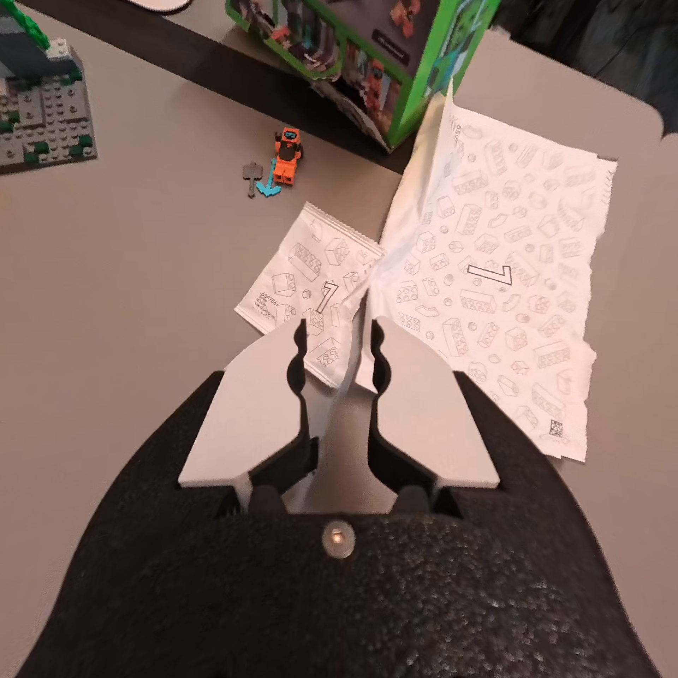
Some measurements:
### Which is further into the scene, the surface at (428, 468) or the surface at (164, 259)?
surface at (164, 259)

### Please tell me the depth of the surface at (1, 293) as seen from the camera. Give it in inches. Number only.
8.1

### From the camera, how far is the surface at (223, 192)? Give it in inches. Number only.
9.1

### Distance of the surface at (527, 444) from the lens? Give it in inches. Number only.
2.8

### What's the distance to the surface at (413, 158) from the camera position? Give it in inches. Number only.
9.0

